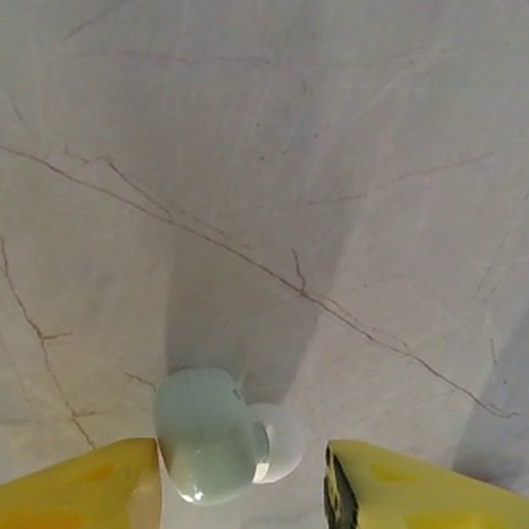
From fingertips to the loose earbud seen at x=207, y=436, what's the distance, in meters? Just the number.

0.008

